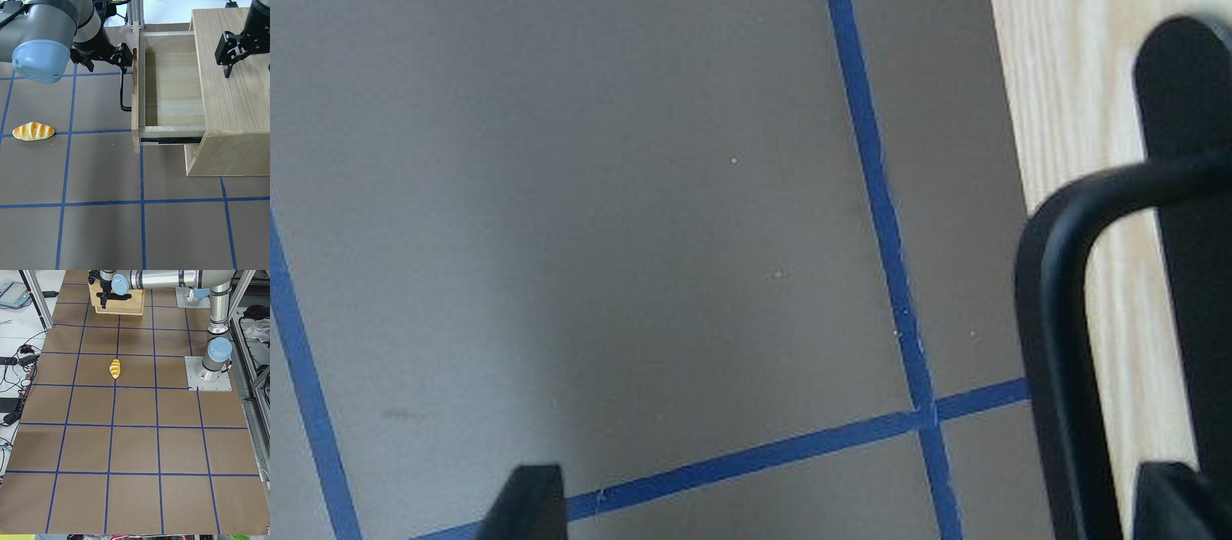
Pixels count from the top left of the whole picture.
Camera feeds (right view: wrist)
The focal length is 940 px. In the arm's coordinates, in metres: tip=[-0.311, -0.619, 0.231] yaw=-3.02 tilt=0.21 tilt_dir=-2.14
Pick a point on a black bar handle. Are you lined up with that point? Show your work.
Black bar handle: pixel (1058, 446)
Where the gripper would land: (746, 335)
Gap right in the image: about 0.031 m
Gap up in the image: about 0.011 m (as if seen from straight overhead; perspective puts the point's pixel below the landing spot)
Image right, in the arm's axes = (cos(yaw), sin(yaw)) = (cos(-3.02), sin(-3.02)) = (-0.993, -0.121)
Image up, in the arm's axes = (-sin(yaw), cos(yaw)) = (0.121, -0.993)
Move = gap right * image right + gap up * image up = 0.031 * (-0.993, -0.121) + 0.011 * (0.121, -0.993) = (-0.029, -0.015) m
New position = tip + move = (-0.311, -0.619) + (-0.029, -0.015) = (-0.340, -0.634) m
Distance to move = sqrt((-0.029)^2 + (-0.015)^2) = 0.033 m
Lined up (within 0.02 m)? 0.033 >= 0.02, so no
